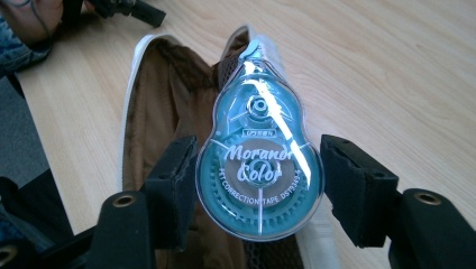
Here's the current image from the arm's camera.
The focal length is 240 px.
<question>Suppose the pouch and the teal correction tape dispenser swapped positions. From the camera's view, which side of the pouch would the teal correction tape dispenser sit on, left or right?</question>
<answer>Left.</answer>
<question>To get the pouch sliding toward the teal correction tape dispenser, which side of it do I hit, right or left, camera view?</question>
<answer>Left.</answer>
